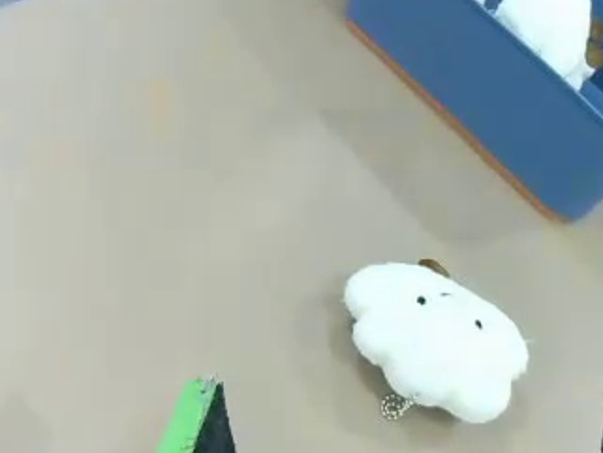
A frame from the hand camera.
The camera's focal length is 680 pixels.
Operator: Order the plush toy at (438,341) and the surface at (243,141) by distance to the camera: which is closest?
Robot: The plush toy at (438,341)
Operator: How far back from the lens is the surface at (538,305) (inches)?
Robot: ~16.4 inches
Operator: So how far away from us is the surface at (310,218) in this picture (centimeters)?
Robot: ~40.3 centimeters
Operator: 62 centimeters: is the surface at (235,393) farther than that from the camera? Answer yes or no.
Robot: No
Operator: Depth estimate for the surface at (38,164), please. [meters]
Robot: ~0.366 meters
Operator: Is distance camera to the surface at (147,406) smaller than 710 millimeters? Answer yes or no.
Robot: Yes
